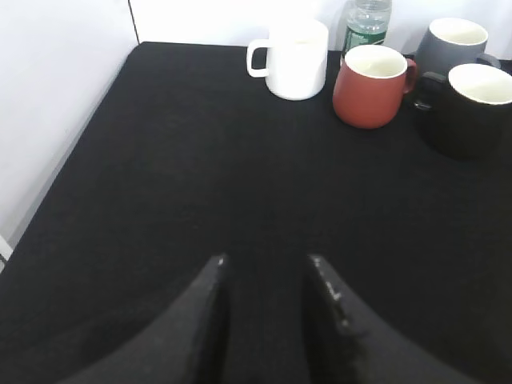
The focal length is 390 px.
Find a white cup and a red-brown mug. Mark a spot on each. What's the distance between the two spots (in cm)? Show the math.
White cup: at (294, 74), depth ~ 53.9 cm
Red-brown mug: at (388, 72), depth ~ 51.6 cm
Offset in the image plane ~ 12.1 cm
Depth offset = 53.9 - 51.6 = 2.3 cm
Total distance = sqrt(offset in the image plane**2 + depth offset**2) = sqrt(12.1**2 + 2.3**2) = 12.3 cm
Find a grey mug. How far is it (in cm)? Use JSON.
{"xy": [452, 43], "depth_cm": 52.2}
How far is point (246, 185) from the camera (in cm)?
44.4
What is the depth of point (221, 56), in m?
0.644
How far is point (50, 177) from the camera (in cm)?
50.3
